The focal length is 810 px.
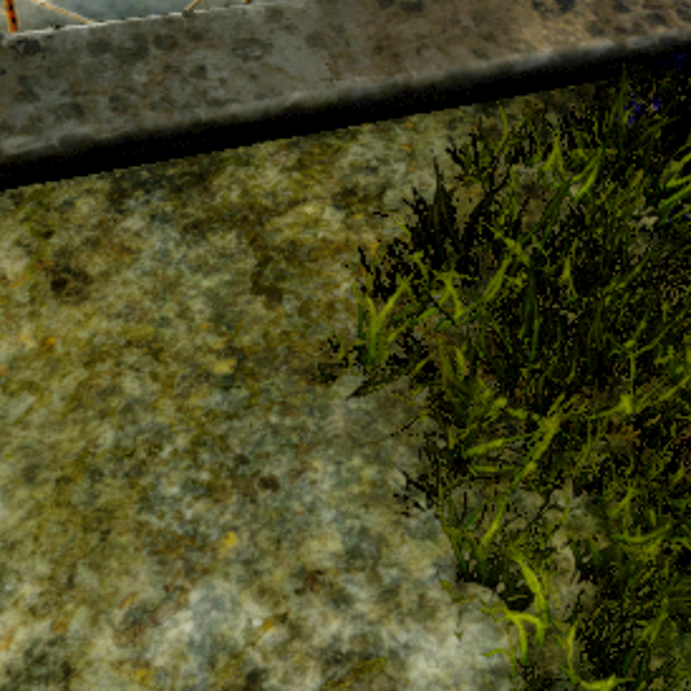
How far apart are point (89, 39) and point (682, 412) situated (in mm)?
2995

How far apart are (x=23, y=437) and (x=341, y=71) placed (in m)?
2.04

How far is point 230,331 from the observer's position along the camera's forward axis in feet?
10.4

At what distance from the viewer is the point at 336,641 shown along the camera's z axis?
244 centimetres

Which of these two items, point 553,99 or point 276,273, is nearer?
point 276,273

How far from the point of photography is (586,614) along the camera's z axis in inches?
97.8

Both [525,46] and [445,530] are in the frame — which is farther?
[525,46]

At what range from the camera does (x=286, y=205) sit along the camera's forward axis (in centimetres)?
359

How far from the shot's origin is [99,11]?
13.0ft

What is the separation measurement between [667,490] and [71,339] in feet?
7.11

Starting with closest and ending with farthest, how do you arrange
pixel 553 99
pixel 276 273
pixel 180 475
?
pixel 180 475, pixel 276 273, pixel 553 99

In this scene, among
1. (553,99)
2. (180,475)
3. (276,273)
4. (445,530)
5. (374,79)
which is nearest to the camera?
(445,530)

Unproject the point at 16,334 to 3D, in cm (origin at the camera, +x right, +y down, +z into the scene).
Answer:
(-118, -7, 316)

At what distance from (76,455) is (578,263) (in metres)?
1.97

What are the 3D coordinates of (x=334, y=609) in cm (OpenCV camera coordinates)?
(-1, 75, 250)

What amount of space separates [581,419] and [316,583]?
1.02 m

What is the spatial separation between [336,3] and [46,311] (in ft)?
6.66

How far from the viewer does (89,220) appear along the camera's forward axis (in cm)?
351

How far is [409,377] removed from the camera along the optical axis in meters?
2.82

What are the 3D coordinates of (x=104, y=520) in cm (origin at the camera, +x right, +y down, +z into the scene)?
(-72, 51, 269)

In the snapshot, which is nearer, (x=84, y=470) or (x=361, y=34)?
(x=84, y=470)

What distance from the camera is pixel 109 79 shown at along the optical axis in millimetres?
3569

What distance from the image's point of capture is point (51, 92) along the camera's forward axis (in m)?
3.51
